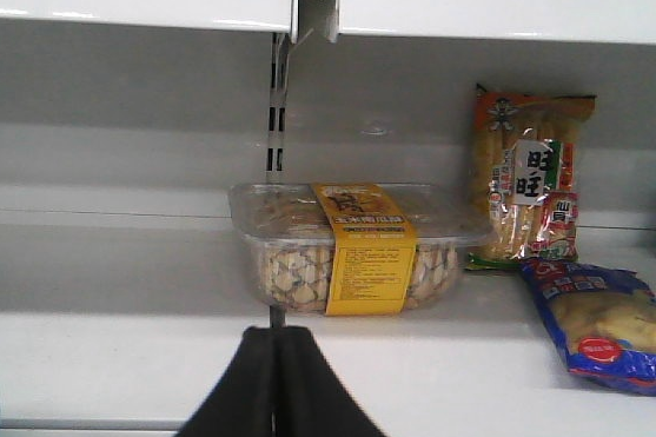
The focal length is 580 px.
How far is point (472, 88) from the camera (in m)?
0.668
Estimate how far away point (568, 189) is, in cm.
63.8
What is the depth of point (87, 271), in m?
0.618
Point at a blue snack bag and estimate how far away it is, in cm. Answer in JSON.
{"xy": [597, 310], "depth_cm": 51.0}
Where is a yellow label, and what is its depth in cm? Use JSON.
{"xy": [375, 236], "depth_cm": 50.1}
